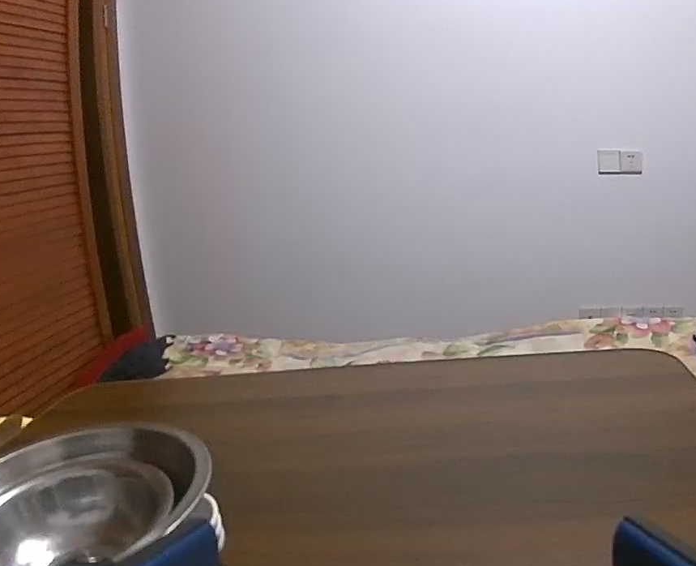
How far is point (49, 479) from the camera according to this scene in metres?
0.31

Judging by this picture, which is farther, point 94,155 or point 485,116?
point 485,116

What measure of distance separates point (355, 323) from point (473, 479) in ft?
6.58

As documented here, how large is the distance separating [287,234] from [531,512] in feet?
6.88

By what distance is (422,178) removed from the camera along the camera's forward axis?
7.246ft

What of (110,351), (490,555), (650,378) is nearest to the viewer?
(490,555)

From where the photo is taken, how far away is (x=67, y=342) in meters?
1.29

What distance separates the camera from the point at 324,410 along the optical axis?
51.5cm

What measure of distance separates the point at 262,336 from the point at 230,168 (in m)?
0.70

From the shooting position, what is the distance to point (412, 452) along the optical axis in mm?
417

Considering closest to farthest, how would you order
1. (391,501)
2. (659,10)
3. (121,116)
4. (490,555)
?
(490,555)
(391,501)
(659,10)
(121,116)

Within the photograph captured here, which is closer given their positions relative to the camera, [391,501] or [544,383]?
[391,501]

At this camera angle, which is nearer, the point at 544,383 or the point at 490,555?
the point at 490,555

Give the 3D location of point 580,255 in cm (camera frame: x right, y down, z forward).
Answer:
(87.1, -12.1, 214.0)

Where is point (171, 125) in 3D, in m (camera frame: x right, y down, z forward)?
(-0.742, -0.673, 2.371)

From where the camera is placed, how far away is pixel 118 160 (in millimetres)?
2331

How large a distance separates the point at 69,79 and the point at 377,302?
1.44 m

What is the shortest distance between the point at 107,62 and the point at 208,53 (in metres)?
0.44

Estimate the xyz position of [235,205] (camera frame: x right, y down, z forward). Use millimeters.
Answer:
(-457, -319, 2381)

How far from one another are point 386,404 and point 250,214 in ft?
6.39

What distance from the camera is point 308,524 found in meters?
0.35

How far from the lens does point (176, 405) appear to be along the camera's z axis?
0.57m

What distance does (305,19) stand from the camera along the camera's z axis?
2167mm
